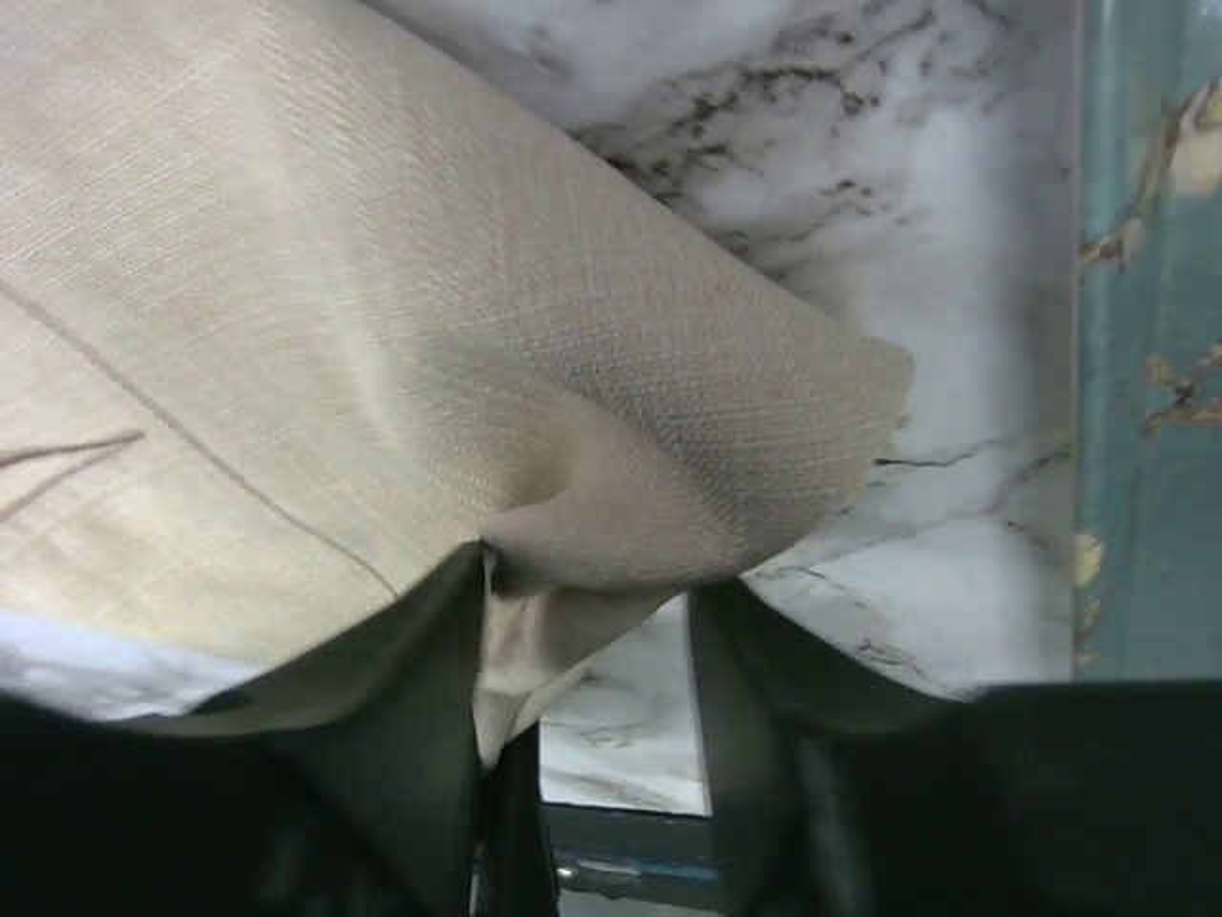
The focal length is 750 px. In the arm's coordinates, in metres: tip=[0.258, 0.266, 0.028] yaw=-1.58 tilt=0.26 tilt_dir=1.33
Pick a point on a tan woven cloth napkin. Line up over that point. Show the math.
Tan woven cloth napkin: pixel (340, 323)
Where the gripper would land: (585, 561)
Gap right in the picture: about -0.046 m
Gap up in the picture: about 0.043 m
Picture right, in the arm's axes = (cos(yaw), sin(yaw)) = (cos(-1.58), sin(-1.58)) = (-0.009, -1.000)
Picture up, in the arm's axes = (-sin(yaw), cos(yaw)) = (1.000, -0.009)
Move = gap right * picture right + gap up * picture up = -0.046 * (-0.009, -1.000) + 0.043 * (1.000, -0.009) = (0.043, 0.046) m
Target = tip + move = (0.258, 0.266) + (0.043, 0.046) = (0.301, 0.312) m
Distance to move = sqrt(0.043^2 + 0.046^2) = 0.063 m
Lined up before the move (within 0.02 m)? 0.063 >= 0.02, so no
